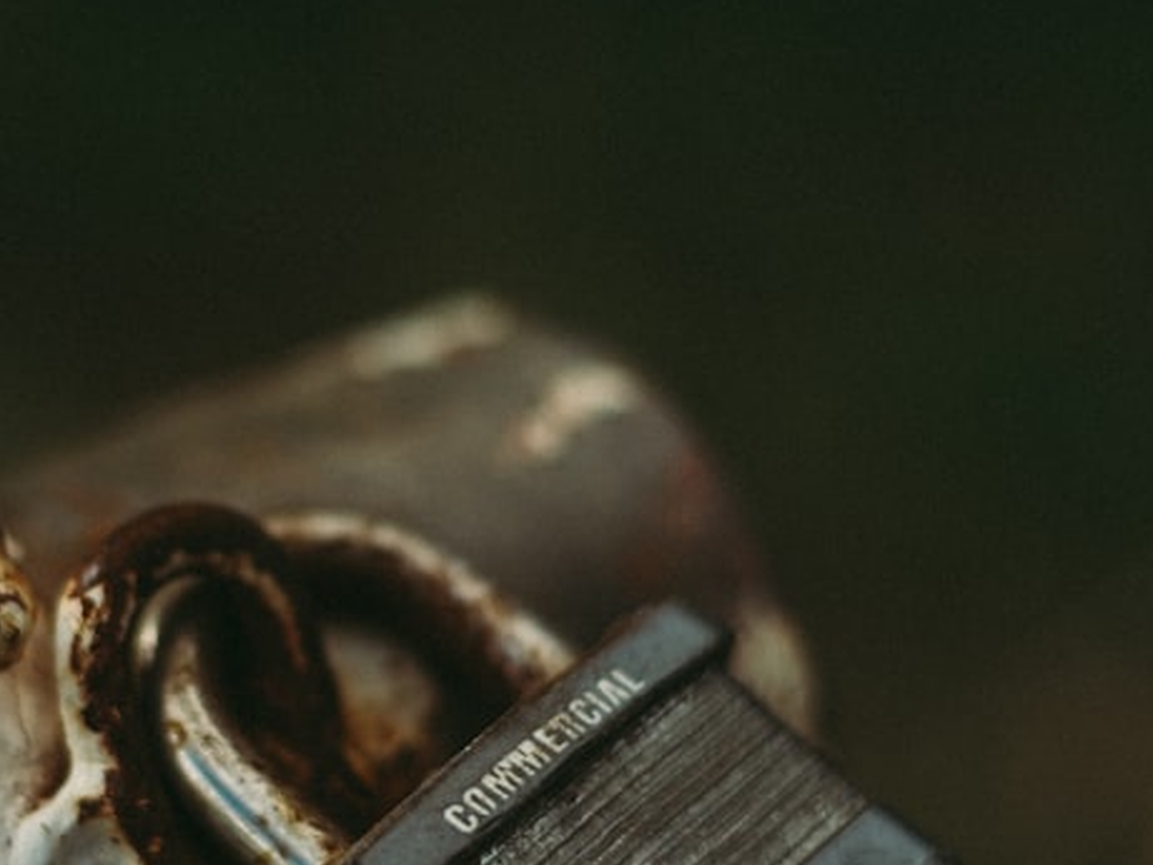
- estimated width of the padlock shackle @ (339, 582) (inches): 1.3
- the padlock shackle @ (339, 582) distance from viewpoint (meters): 0.314
